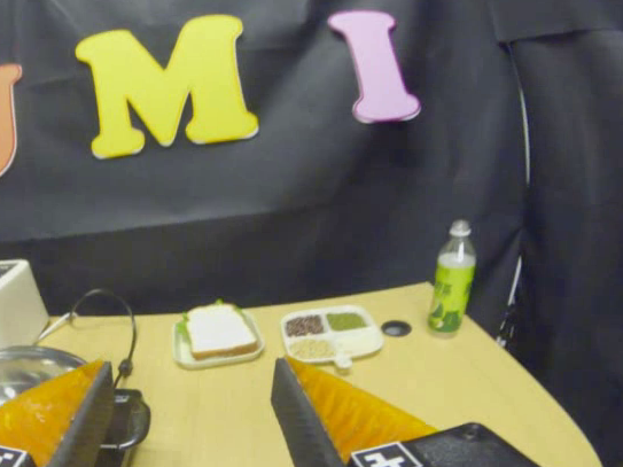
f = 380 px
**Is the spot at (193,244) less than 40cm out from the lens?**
no

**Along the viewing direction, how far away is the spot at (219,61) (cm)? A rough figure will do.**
Approximately 70cm.

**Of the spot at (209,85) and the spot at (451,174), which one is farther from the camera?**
The spot at (451,174) is further away.

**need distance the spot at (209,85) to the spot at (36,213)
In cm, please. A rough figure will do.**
I'd say 51cm.

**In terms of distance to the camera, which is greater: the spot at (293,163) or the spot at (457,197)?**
That's the spot at (457,197).

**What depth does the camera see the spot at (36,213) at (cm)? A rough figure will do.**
64cm from the camera.

